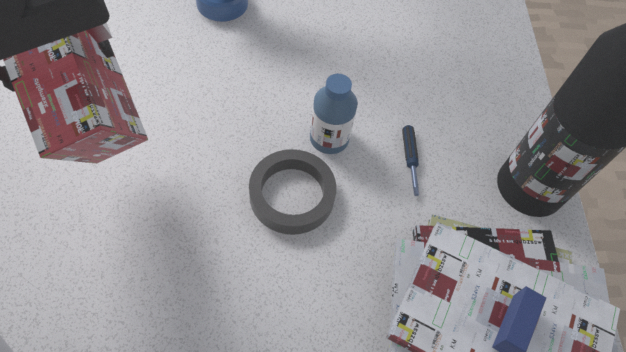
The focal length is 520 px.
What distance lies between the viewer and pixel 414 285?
529mm

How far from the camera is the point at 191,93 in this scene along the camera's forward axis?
2.313 feet

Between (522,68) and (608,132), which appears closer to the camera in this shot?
(608,132)

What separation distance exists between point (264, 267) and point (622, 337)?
1.105 meters

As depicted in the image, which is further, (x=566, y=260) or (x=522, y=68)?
(x=522, y=68)

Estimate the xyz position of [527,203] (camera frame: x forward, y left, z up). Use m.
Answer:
(0.628, -0.262, -0.034)

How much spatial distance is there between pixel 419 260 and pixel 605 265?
1053 millimetres

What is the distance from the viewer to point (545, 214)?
2.107ft

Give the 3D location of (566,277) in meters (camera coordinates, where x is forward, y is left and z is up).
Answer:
(0.560, -0.275, -0.110)

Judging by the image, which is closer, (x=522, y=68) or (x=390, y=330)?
(x=390, y=330)

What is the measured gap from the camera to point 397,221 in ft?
2.066

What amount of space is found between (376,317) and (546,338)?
0.562 feet

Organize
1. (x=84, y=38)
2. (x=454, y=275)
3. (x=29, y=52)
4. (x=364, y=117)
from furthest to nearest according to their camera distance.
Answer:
(x=364, y=117) > (x=454, y=275) > (x=84, y=38) > (x=29, y=52)

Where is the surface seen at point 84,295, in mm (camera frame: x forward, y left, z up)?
(557, 247, -129)

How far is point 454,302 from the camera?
20.61 inches

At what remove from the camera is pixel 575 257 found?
62.2 centimetres

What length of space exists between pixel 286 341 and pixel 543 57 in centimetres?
154.7

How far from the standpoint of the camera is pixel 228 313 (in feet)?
1.833

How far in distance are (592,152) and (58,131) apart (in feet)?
1.659

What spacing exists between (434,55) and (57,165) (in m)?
0.543

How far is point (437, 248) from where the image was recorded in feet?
1.811

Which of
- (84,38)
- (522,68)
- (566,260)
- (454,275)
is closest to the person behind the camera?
(84,38)

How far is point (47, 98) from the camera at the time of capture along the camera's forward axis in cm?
44.1
